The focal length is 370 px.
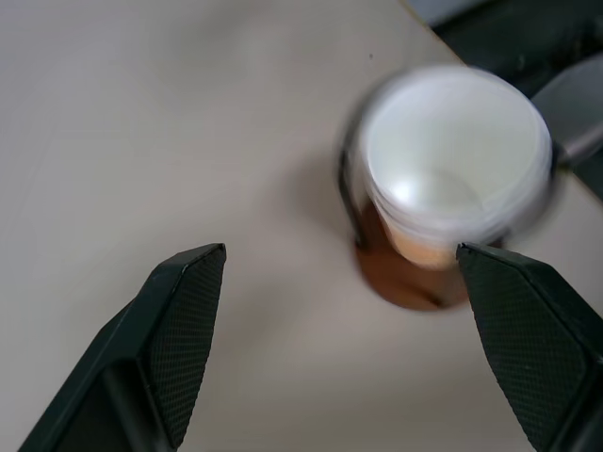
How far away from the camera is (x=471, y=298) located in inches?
3.83

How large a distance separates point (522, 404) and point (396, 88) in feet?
0.515

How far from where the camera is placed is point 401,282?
0.823 ft

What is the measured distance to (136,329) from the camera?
0.061 m

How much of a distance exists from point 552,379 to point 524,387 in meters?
0.011

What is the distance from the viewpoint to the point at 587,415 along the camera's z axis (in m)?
0.062

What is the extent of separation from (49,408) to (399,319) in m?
0.224

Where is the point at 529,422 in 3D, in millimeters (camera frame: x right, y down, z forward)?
(44, 38, 71)

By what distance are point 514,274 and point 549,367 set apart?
0.019m

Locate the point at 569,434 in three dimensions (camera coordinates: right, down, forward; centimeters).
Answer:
(4.7, 3.6, 6.4)

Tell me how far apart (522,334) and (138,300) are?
0.074 m

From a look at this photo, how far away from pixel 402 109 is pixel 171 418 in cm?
17.6

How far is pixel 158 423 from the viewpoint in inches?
2.50

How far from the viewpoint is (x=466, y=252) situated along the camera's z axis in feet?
0.328

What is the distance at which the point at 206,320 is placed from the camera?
0.086 metres

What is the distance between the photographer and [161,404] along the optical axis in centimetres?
6.3

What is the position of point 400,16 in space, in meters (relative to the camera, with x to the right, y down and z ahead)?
(0.091, -0.195, 0.339)

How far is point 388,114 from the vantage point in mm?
193
